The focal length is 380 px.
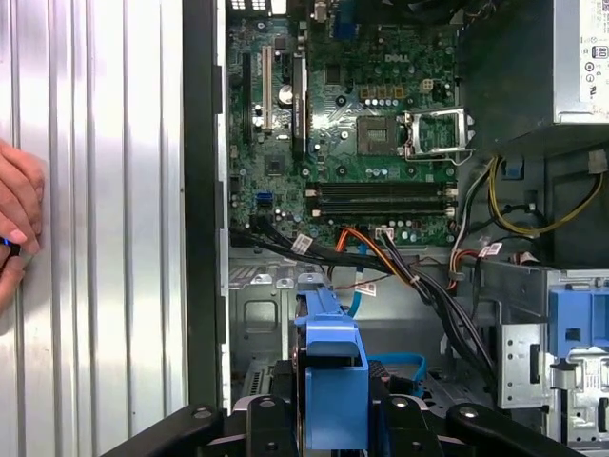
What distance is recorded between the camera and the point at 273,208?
1.317ft

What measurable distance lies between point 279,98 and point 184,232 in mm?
212

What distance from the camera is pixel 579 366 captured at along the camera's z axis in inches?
10.48

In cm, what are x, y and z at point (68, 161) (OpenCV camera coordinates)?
(-25.9, -7.9, 41.4)

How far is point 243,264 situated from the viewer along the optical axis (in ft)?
1.350

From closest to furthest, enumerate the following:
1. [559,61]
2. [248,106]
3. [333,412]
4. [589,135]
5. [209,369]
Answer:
1. [333,412]
2. [209,369]
3. [559,61]
4. [589,135]
5. [248,106]

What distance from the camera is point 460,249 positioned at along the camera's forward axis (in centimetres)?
39.5

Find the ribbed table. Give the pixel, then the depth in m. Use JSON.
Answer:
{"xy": [95, 238], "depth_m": 0.415}

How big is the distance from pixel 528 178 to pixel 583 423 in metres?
0.256

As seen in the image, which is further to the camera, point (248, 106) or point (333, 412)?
point (248, 106)

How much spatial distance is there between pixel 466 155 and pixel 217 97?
282mm

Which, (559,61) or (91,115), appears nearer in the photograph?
(559,61)

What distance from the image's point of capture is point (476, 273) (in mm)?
347

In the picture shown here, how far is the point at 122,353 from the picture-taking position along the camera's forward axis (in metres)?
0.417

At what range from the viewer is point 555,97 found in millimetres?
269

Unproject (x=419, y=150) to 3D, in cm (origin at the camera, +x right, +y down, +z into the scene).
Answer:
(12.4, -8.7, 40.0)

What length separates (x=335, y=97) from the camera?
404 mm

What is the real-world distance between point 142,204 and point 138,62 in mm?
158
